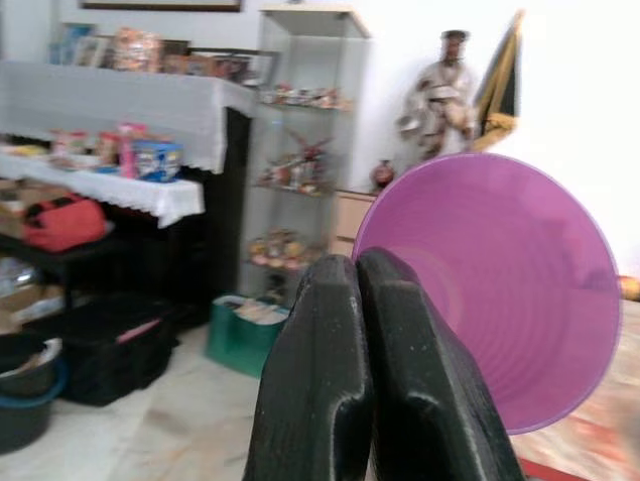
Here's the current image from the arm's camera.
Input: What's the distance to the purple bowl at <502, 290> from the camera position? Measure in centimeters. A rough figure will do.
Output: 14 centimeters
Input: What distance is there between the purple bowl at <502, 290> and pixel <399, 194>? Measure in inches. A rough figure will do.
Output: 2 inches
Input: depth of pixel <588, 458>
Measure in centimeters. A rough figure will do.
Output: 46 centimeters
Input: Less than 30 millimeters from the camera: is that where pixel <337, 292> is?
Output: no
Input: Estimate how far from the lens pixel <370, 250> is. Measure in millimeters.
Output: 96 millimeters
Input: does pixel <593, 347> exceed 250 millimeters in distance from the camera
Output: no
